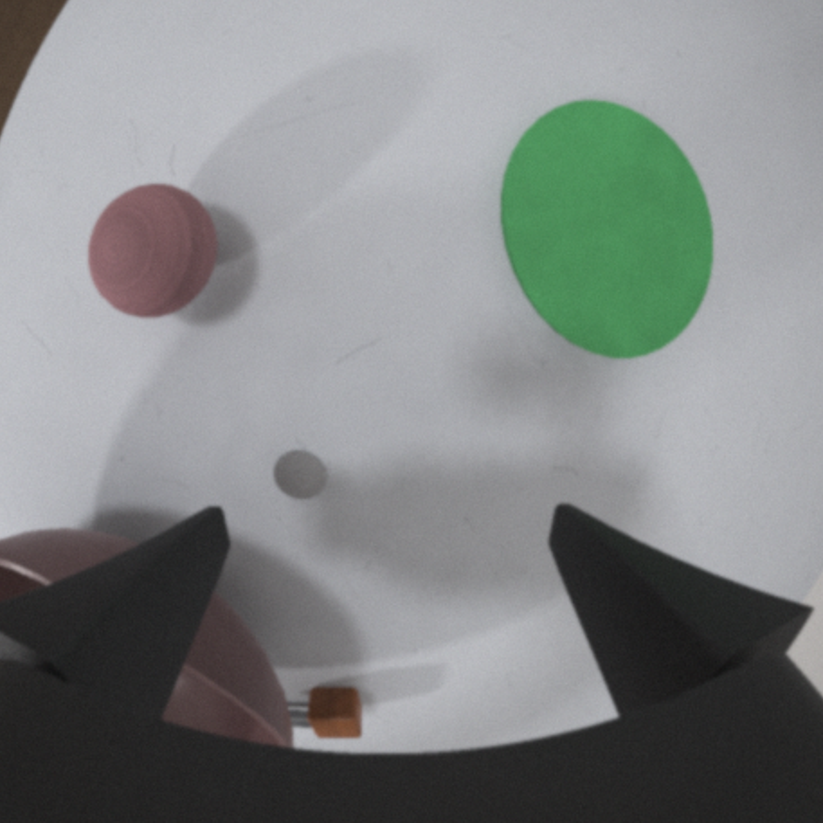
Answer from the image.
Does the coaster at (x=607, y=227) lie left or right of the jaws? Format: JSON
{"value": "right"}
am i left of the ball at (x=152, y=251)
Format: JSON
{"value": false}
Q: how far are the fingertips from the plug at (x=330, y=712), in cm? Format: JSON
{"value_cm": 16.5}
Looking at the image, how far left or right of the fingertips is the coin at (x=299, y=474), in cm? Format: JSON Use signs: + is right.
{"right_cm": -3.4}
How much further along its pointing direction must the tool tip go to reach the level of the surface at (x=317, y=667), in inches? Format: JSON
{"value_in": 2.2}
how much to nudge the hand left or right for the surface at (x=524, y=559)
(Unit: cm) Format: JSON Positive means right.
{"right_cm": 6.4}
